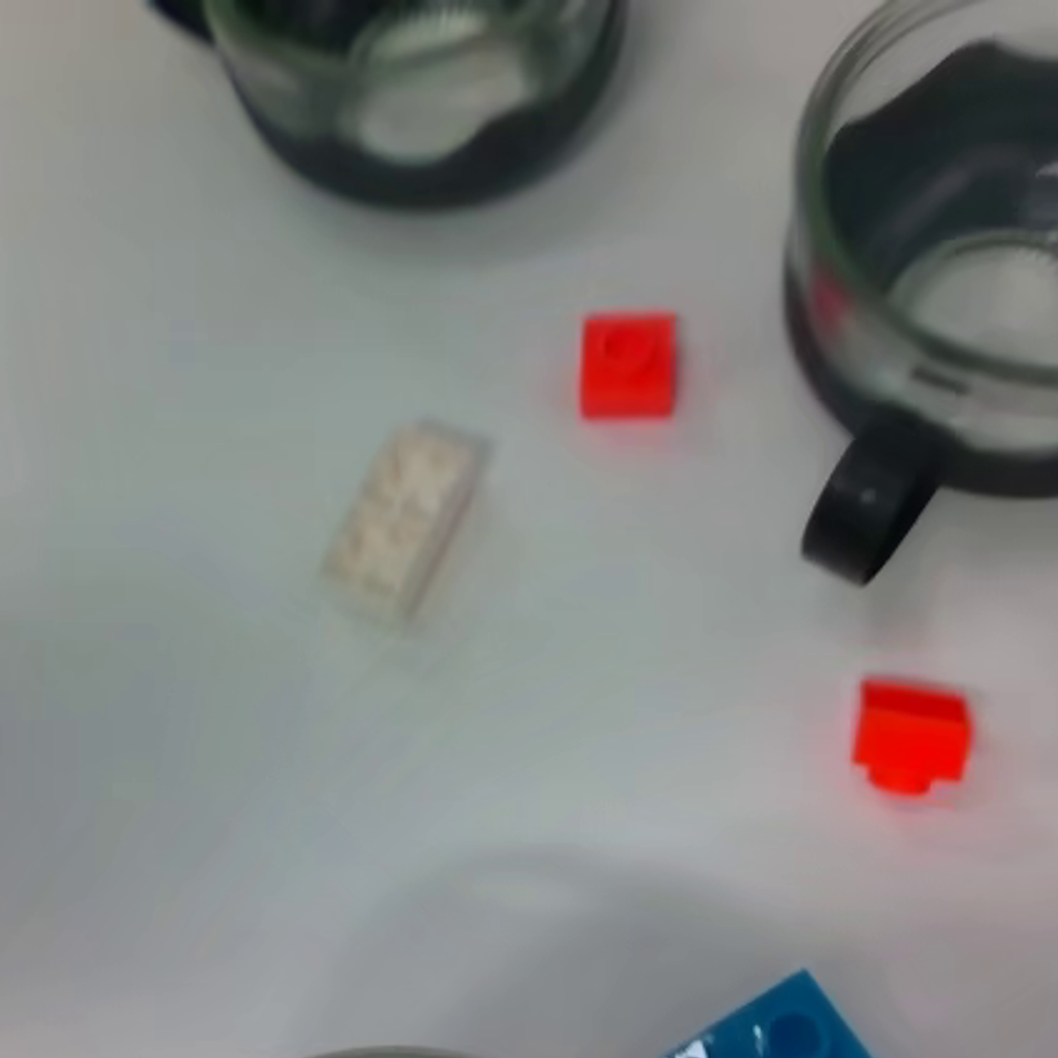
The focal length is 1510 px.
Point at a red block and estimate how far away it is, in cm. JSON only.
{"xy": [629, 348], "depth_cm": 27.3}
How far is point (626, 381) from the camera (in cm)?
27.1
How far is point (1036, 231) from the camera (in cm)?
26.6
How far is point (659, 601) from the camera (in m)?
0.264
